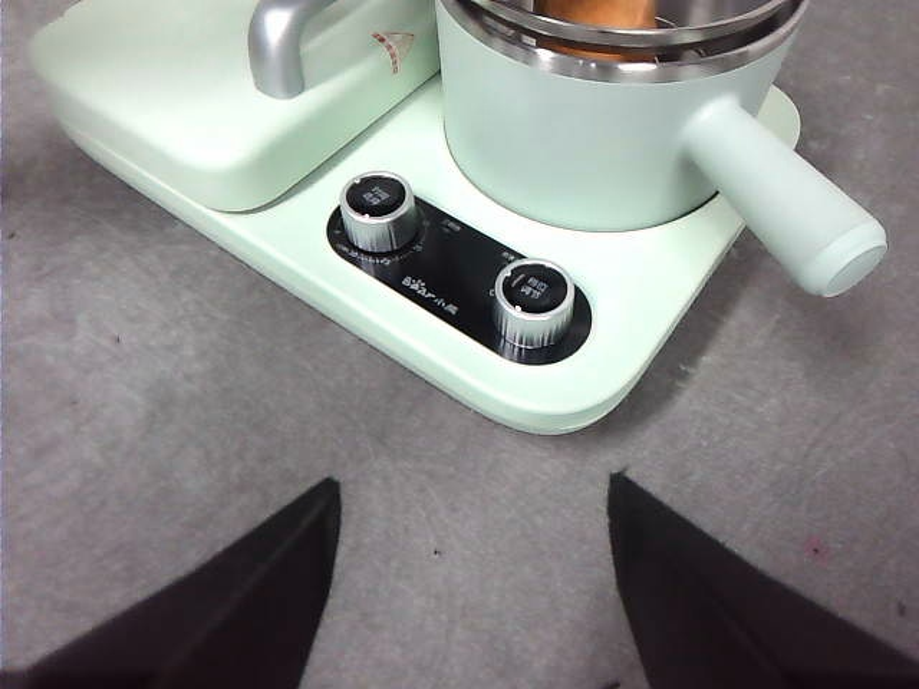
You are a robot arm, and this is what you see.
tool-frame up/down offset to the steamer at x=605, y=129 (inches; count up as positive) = 2.3
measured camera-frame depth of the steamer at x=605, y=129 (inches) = 10.1
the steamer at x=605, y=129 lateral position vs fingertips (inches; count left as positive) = -2.1
